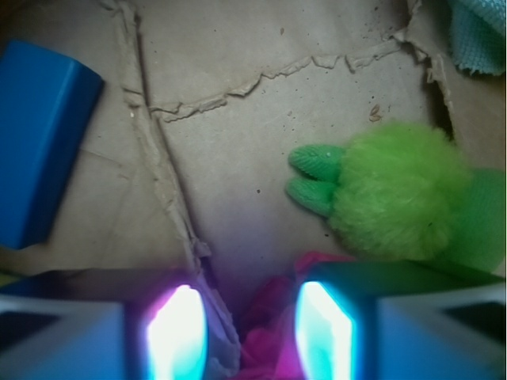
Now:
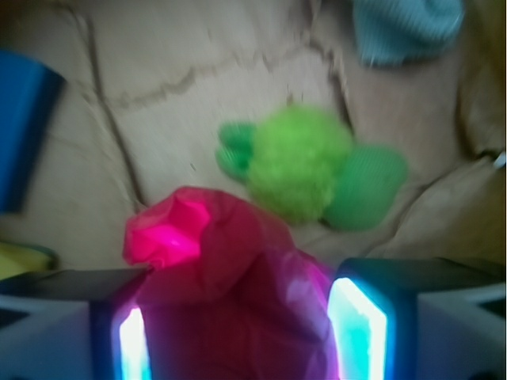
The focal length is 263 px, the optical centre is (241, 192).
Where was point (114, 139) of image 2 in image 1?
[164, 157]
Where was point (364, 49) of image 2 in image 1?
[465, 56]
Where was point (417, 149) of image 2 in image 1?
out of view
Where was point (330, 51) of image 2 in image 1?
[428, 56]
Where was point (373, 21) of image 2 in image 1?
[480, 26]
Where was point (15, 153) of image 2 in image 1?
[43, 172]
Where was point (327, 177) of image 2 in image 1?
[446, 216]
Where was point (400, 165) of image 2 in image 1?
out of view
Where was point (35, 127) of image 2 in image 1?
[68, 140]
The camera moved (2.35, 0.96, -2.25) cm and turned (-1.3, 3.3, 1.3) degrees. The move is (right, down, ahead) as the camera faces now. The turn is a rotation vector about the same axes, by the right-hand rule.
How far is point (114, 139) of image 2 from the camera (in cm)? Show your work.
In image 1: (164, 157)
Lens distortion: small
Corrected for the turn = (164, 157) rotated by (1.3, -3.3, -1.3) degrees = (146, 152)
Disparity in x = 146 - 114 = 32 px
Pixels from centre = 146 - 241 = -95 px
Depth = (focal length × move right - pixels from centre × move ahead) / disparity = (263 × 2.35 - (-95) × (-2.25)) / 32 = (618.05 - 213.75) / 32 = 404.3 / 32 = 12.6 cm
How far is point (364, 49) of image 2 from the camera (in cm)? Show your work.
In image 1: (465, 56)
Lens distortion: too large to triangulate
Depth by eye ≈ 12.1 cm
